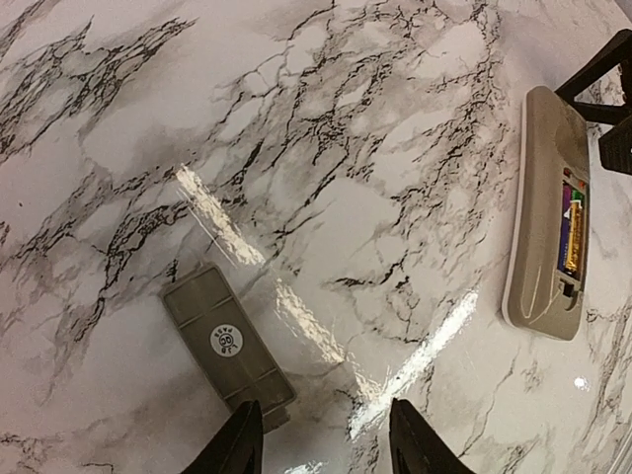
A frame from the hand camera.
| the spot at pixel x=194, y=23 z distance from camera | 123 mm. |
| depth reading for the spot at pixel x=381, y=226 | 127 mm. |
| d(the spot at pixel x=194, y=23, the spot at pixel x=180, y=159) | 71 mm. |
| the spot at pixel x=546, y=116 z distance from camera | 136 mm. |
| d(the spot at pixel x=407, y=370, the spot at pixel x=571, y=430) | 128 mm. |
